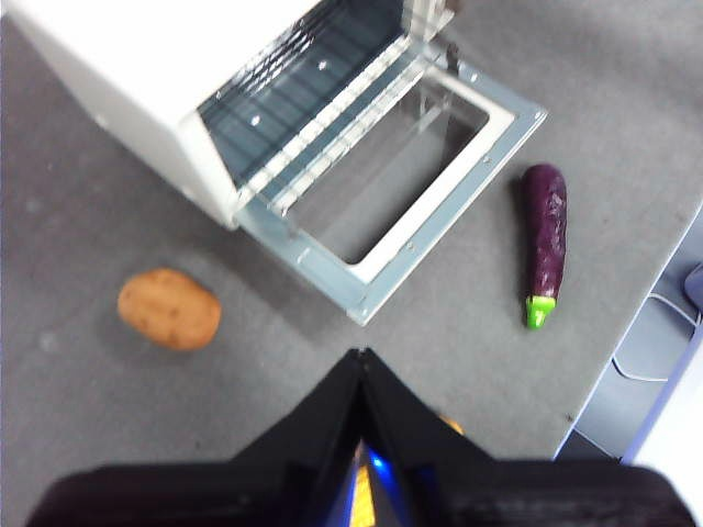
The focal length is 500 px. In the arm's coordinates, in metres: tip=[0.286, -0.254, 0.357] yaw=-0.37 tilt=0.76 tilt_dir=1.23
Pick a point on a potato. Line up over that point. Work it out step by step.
Potato: pixel (170, 311)
Where the gripper would land: (371, 450)
Gap right in the image ≈ -0.172 m
Gap up in the image ≈ 0.110 m
Image right, in the arm's axes = (cos(yaw), sin(yaw)) = (cos(-0.37), sin(-0.37)) = (0.932, -0.362)
Image up, in the arm's axes = (-sin(yaw), cos(yaw)) = (0.362, 0.932)
Move = gap right × image right + gap up × image up = -0.172 × (0.932, -0.362) + 0.110 × (0.362, 0.932) = (-0.120, 0.165) m
Goal = tip + move = (0.286, -0.254) + (-0.120, 0.165) = (0.166, -0.089) m
Distance to move = √((-0.120)² + 0.165²) = 0.204 m
Lined up to begin with (within 0.02 m)? 0.204 ≥ 0.02, so no
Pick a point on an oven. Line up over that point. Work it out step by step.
Oven: pixel (221, 77)
Where the gripper would land: (371, 450)
Gap right in the image ≈ -0.094 m
Gap up in the image ≈ 0.219 m
Image right, in the arm's axes = (cos(yaw), sin(yaw)) = (cos(-0.37), sin(-0.37)) = (0.932, -0.362)
Image up, in the arm's axes = (-sin(yaw), cos(yaw)) = (0.362, 0.932)
Move = gap right × image right + gap up × image up = -0.094 × (0.932, -0.362) + 0.219 × (0.362, 0.932) = (-0.008, 0.238) m
Goal = tip + move = (0.286, -0.254) + (-0.008, 0.238) = (0.278, -0.016) m
Distance to move = √((-0.008)² + 0.238²) = 0.238 m
Lined up to begin with (within 0.02 m)? 0.238 ≥ 0.02, so no
